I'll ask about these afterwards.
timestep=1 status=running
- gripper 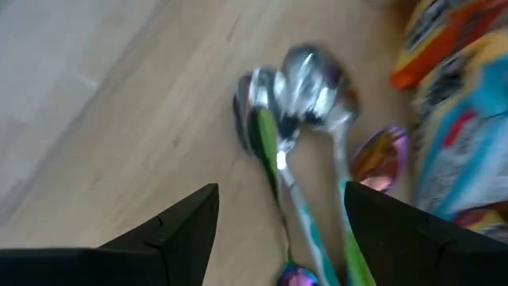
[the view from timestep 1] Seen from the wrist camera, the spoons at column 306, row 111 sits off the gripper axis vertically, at 2.4 centimetres up.
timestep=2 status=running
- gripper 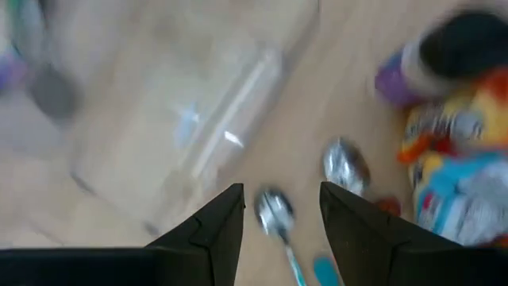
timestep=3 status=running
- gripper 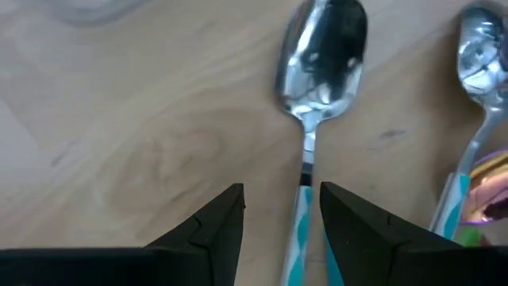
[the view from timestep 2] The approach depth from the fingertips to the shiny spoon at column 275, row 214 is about 11.8 centimetres.
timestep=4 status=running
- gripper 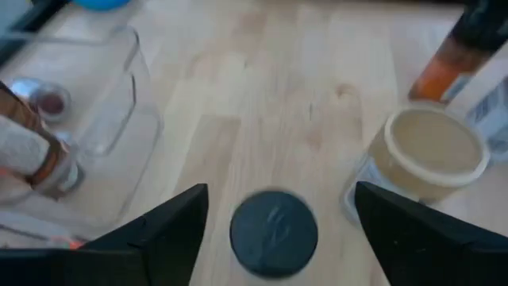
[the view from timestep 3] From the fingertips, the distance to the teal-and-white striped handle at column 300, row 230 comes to 2.3 centimetres.
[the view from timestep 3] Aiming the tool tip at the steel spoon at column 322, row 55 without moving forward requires 1.7 centimetres right and 5.4 centimetres up.
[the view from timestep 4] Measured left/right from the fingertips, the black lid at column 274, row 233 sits 0.1 centimetres left.
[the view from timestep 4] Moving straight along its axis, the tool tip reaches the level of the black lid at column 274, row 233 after 0.9 centimetres.
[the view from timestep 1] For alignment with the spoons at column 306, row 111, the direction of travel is right.
